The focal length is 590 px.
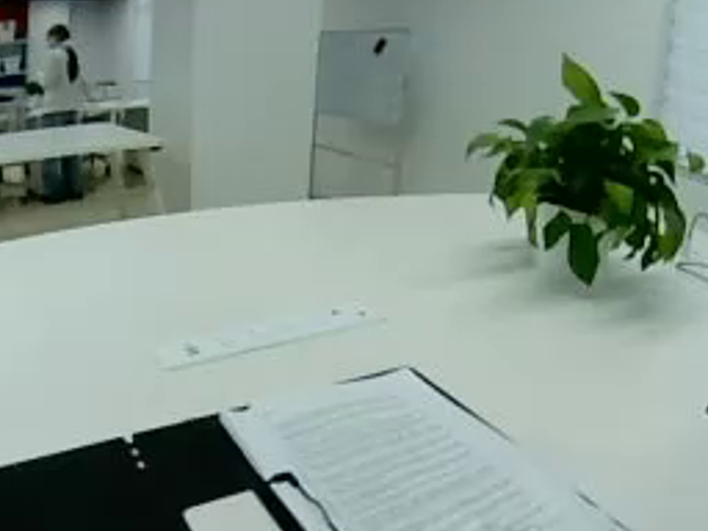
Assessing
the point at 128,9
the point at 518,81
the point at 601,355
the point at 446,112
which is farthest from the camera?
the point at 128,9

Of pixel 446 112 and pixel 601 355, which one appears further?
pixel 446 112

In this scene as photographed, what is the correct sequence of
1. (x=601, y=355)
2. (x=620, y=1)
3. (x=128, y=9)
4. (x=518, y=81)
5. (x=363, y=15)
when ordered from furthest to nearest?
(x=128, y=9)
(x=363, y=15)
(x=518, y=81)
(x=620, y=1)
(x=601, y=355)

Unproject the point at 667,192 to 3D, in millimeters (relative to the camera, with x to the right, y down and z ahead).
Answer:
(539, -149, 905)

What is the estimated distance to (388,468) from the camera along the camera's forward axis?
43.9 cm

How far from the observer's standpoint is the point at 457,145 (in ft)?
10.705

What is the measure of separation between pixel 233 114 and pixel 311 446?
273.4 cm

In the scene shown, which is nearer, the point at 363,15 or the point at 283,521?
the point at 283,521

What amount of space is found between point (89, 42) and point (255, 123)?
5.336m

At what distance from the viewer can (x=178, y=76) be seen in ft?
9.437

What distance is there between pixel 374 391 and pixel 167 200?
286.6cm

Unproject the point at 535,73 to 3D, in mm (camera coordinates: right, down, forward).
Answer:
(923, -1018, 2804)

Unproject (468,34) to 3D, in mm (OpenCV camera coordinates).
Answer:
(647, -1324, 3084)

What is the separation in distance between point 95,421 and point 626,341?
0.693 m

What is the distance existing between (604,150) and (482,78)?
2.308m

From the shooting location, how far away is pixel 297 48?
3059 millimetres

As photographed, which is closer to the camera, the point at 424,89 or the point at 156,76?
the point at 156,76

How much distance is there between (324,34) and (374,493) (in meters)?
3.821

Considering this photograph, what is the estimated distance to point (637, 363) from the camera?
2.306 ft

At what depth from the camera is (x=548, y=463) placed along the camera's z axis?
480 mm

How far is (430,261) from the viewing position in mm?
1008

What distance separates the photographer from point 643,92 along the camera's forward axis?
2365 millimetres

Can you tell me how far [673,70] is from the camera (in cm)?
222.9
